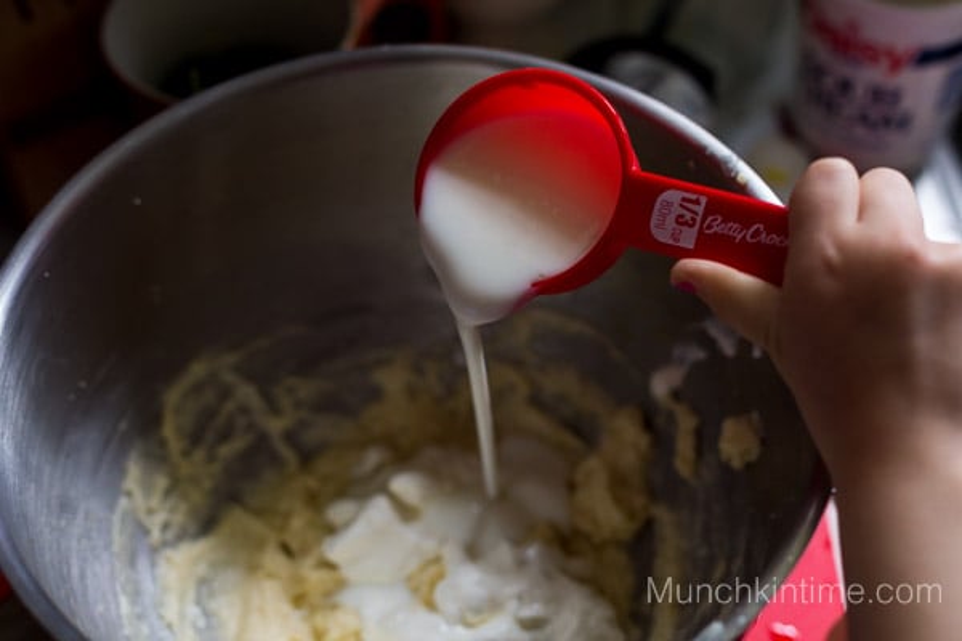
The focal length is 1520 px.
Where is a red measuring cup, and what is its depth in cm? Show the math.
Position in the image: (627, 183)
Endpoints: (457, 100), (781, 270)
Size in the image = sqrt((781 - 457)^2 + (270 - 100)^2) = 366 px
True size: about 11.0 cm
Distance from the camera = focal length * true size / size in the image = 1520 * 11.0 / 366 = 45.7 cm
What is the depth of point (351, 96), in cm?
53.9
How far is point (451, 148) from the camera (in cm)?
48.7
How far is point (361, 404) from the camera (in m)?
0.642
